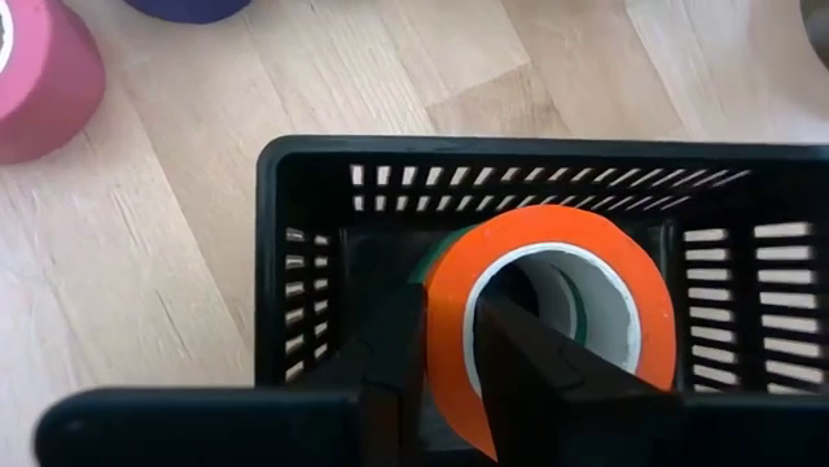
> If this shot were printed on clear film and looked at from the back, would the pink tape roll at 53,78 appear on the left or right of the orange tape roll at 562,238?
Right.
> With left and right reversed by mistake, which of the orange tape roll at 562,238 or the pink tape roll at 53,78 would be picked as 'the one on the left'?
The orange tape roll.
